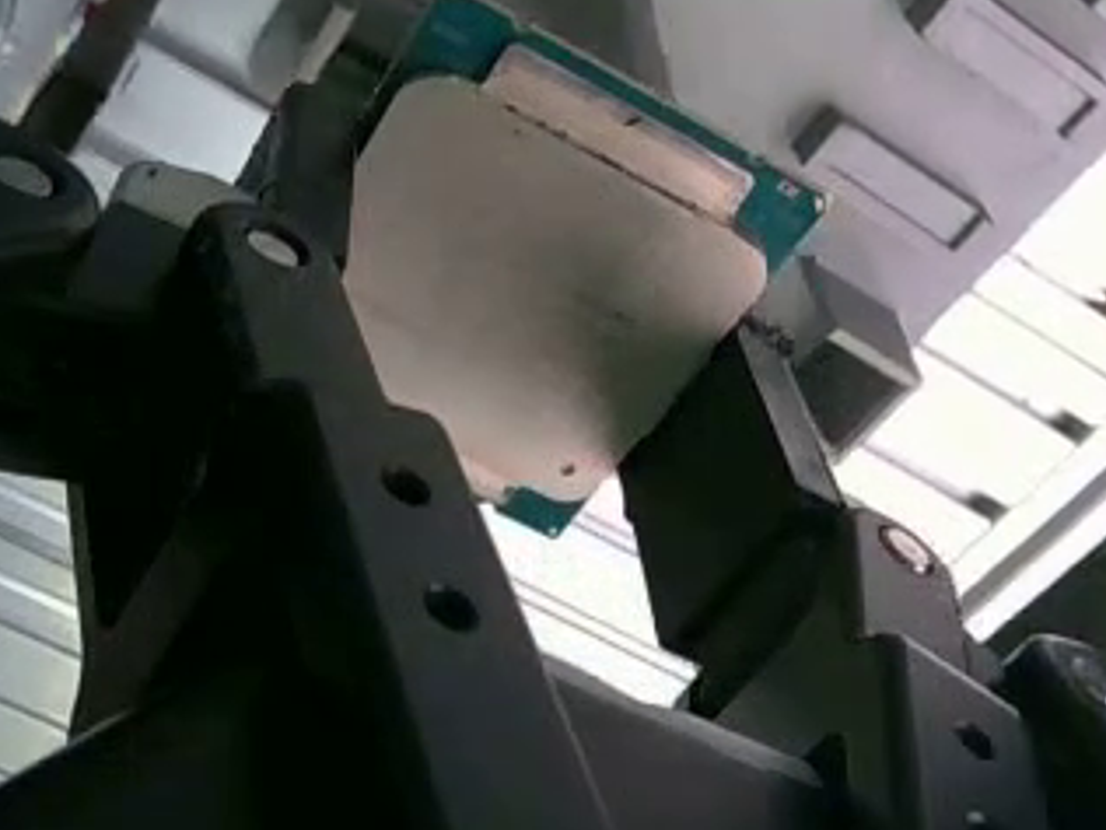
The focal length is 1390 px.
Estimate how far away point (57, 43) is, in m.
0.329
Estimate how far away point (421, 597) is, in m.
0.080
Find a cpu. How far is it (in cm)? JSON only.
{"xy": [554, 288], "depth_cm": 14.5}
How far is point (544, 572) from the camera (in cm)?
49.3
